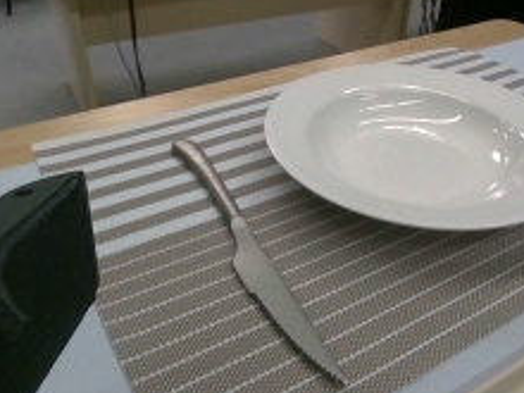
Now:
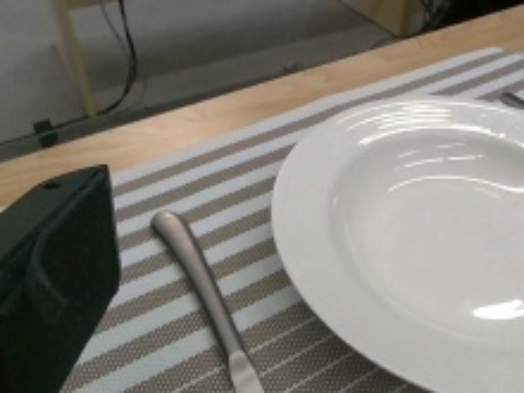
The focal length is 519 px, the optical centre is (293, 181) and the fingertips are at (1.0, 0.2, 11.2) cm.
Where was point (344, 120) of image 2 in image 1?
[317, 79]
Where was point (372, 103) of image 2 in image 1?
[340, 70]
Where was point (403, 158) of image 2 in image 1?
[365, 102]
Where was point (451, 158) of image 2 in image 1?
[403, 107]
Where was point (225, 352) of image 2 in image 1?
[228, 218]
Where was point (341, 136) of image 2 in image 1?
[316, 89]
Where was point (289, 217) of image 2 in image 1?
[278, 132]
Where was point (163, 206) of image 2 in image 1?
[180, 139]
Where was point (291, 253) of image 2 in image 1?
[280, 150]
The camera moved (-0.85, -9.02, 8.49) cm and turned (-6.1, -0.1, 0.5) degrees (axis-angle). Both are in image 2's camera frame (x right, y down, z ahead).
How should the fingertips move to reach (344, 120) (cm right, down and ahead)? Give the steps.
Match in image 1: (317, 79)
Lens distortion: small
Corrected for the turn = (317, 79) rotated by (6.1, 0.1, -0.5) degrees = (317, 20)
Parallax in y = 20 - 120 = -100 px
Pixels from centre = 20 - 181 = -161 px
Depth = (focal length * move down - pixels from centre * move ahead) / parallax = (519 * (-9.02) - (-161) * 8.49) / (-100) = (-4681.38 - (-1366.89)) / (-100) = -3314.49 / (-100) = 33.1 cm
Right of the camera = (x - centre x) * depth / focal length = (344 - 293) * 33.1 / 519 = 3.3 cm
Down from the camera = (y - centre y) * depth / focal length = (120 - 181) * 33.1 / 519 = -3.9 cm
Offset = (right, down, depth) - fingertips = (3.3, -3.9, 33.1) - (1.0, 0.2, 11.2) = (2.3, -4.1, 21.9) cm
If I closed now, would that point be between the fingertips? no
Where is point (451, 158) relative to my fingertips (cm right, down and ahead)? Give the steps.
Match in image 1: (403, 107)
Lens distortion: small
Corrected for the turn = (403, 107) rotated by (6.1, 0.1, -0.5) degrees = (405, 48)
Parallax in y = 48 - 158 = -110 px
Pixels from centre = 48 - 181 = -133 px
Depth = (focal length * move down - pixels from centre * move ahead) / parallax = (519 * (-9.02) - (-133) * 8.49) / (-110) = (-4681.38 - (-1129.17)) / (-110) = -3552.21 / (-110) = 32.3 cm
Right of the camera = (x - centre x) * depth / focal length = (451 - 293) * 32.3 / 519 = 9.8 cm
Down from the camera = (y - centre y) * depth / focal length = (158 - 181) * 32.3 / 519 = -1.4 cm
Offset = (right, down, depth) - fingertips = (9.8, -1.4, 32.3) - (1.0, 0.2, 11.2) = (8.8, -1.6, 21.1) cm
If I closed now, would that point be between the fingertips? no
